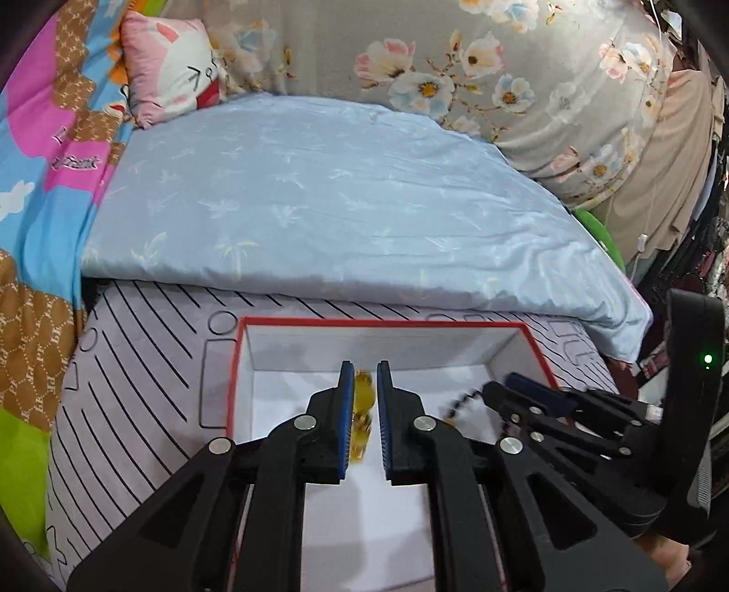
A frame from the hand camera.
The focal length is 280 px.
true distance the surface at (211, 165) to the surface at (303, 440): 40 cm
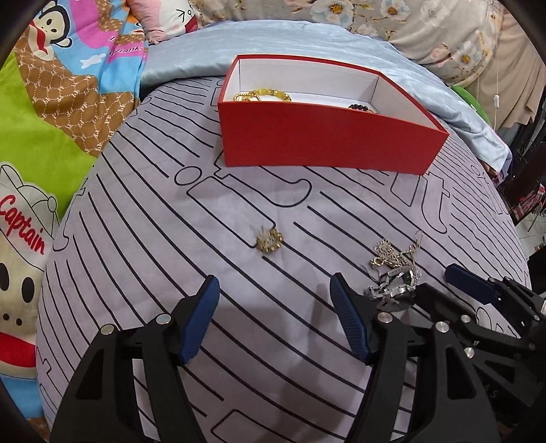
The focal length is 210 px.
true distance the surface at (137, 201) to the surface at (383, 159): 24 cm
